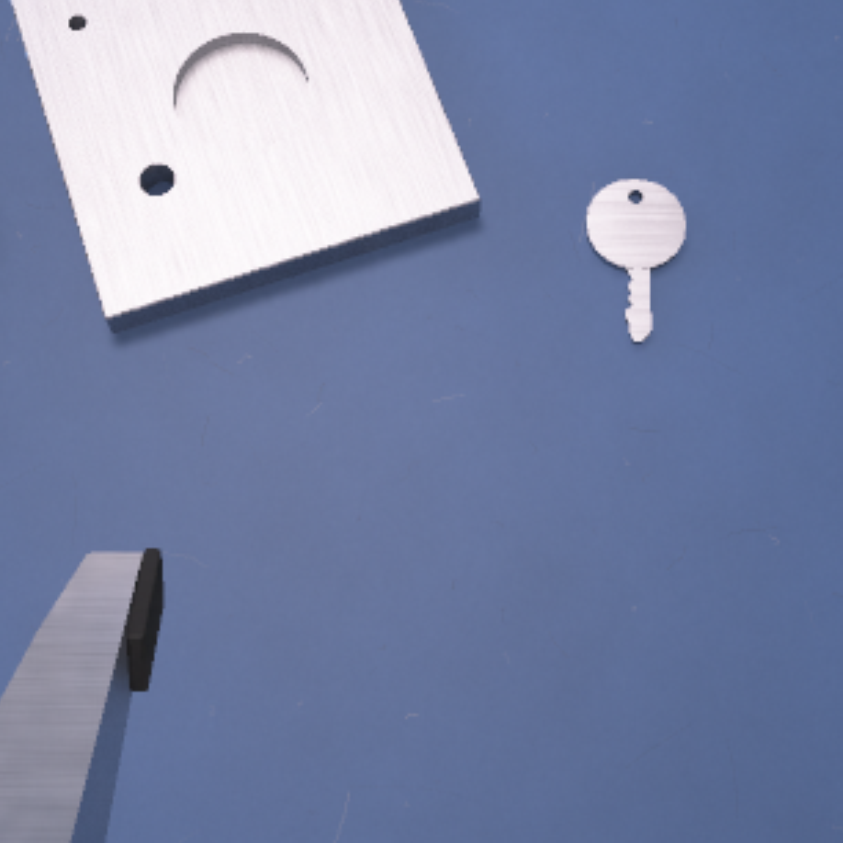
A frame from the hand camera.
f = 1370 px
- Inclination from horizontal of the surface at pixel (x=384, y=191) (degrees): 0 deg
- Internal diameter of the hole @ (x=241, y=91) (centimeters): 3.7 centimeters
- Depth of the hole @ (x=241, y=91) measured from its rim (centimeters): 0.5 centimeters
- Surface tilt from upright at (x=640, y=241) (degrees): 90 deg
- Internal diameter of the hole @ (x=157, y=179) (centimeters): 1.0 centimeters
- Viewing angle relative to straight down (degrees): 18 deg
